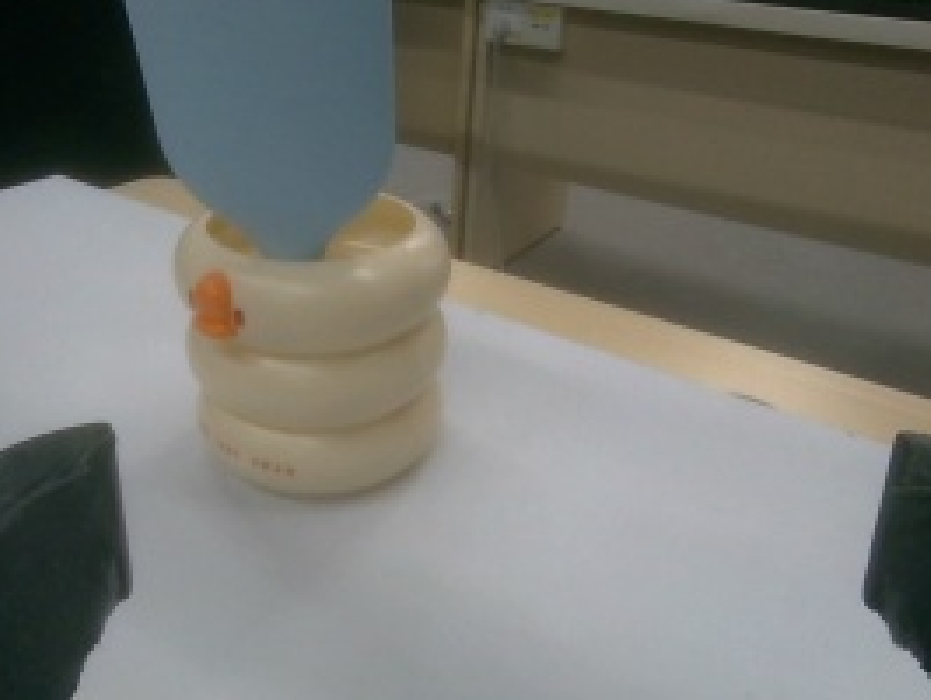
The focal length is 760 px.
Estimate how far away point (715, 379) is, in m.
0.438
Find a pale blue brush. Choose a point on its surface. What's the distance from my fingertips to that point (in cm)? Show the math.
Where the fingertips would meet: pixel (482, 439), depth ≈ 11.2 cm
Pale blue brush: pixel (267, 47), depth ≈ 20.2 cm
Forward = object depth - fingertip depth = 20.2 - 11.2 = 9.0 cm
Right of the fingertips ≈ -5.0 cm
Down from the fingertips ≈ -9.9 cm
Distance = √(forward² + right² + down²) = √(9.0² + (-5.0)² + (-9.9)²) = 14.3 cm
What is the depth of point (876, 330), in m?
1.951
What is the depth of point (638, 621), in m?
0.259
